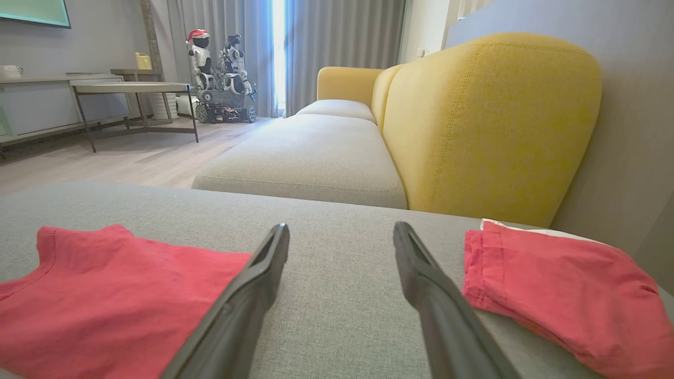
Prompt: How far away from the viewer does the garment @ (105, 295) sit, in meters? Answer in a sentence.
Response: That's 0.18 m.

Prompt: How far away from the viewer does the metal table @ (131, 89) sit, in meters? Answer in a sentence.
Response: That's 1.72 m.

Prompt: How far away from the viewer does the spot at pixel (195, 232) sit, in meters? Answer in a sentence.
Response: That's 0.32 m.

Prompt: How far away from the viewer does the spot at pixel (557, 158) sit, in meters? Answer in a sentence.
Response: That's 0.50 m.

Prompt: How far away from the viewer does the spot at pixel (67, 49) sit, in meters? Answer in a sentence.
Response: That's 1.95 m.

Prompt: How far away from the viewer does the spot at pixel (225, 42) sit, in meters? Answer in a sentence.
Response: That's 3.27 m.

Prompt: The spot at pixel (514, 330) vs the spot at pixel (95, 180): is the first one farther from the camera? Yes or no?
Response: no

